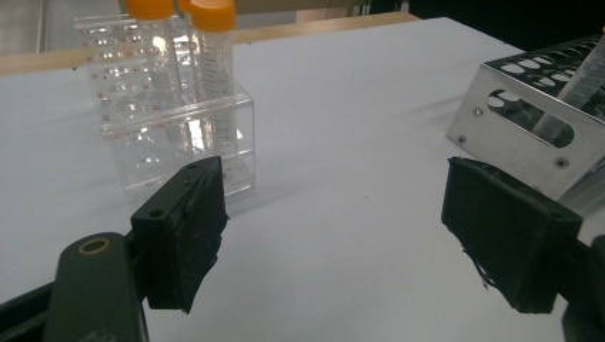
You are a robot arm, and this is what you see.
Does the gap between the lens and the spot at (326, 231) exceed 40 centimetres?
No

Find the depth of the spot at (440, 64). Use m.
Looks like 0.415 metres.

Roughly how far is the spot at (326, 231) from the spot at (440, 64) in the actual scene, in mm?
About 327 millimetres apart.

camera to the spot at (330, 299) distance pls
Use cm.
That's 17.1 centimetres.

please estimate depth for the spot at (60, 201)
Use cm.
Maybe 20.1 centimetres.

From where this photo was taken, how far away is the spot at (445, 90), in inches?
About 14.3 inches.

